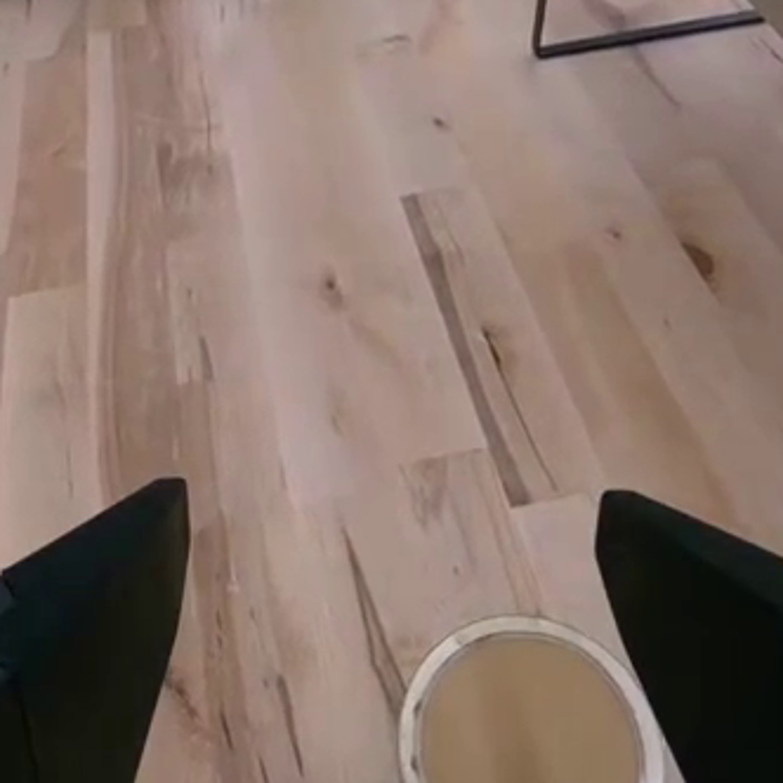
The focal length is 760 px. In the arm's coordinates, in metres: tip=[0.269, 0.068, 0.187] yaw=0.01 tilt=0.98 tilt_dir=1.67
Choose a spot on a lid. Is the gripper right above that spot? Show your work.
Lid: at (527, 718)
Going straight down, the gripper lands at: (416, 676)
Offset right in the picture ≈ 0.025 m
Offset up in the picture ≈ -0.009 m
Picture right, in the arm's axes = (cos(yaw), sin(yaw)) = (cos(0.01), sin(0.01)) = (1.000, 0.010)
Picture up, in the arm's axes = (-sin(yaw), cos(yaw)) = (-0.010, 1.000)
Move = offset right · picture right + offset up · picture up = 0.025 · (1.000, 0.010) + (-0.009) · (-0.010, 1.000) = (0.025, -0.009) m
New position = tip + move = (0.269, 0.068) + (0.025, -0.009) = (0.294, 0.059) m
Length of the move = √(0.025² + (-0.009)²) = 0.027 m
Lined up (within 0.02 m)? 0.027 ≥ 0.02, so no
